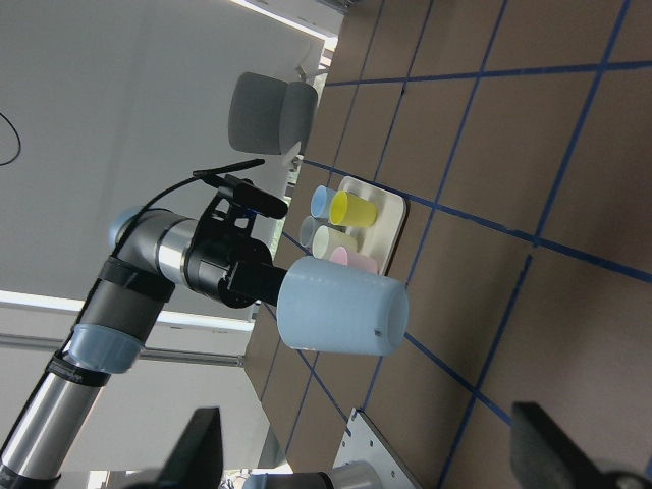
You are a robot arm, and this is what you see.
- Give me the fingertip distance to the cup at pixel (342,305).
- 19.7 centimeters
